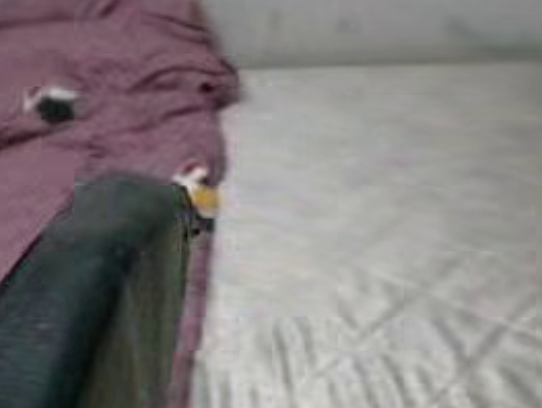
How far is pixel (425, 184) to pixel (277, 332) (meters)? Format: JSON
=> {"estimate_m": 0.322}
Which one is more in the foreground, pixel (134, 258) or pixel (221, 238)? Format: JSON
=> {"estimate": "pixel (134, 258)"}
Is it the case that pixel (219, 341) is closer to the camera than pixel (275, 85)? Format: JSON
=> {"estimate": true}
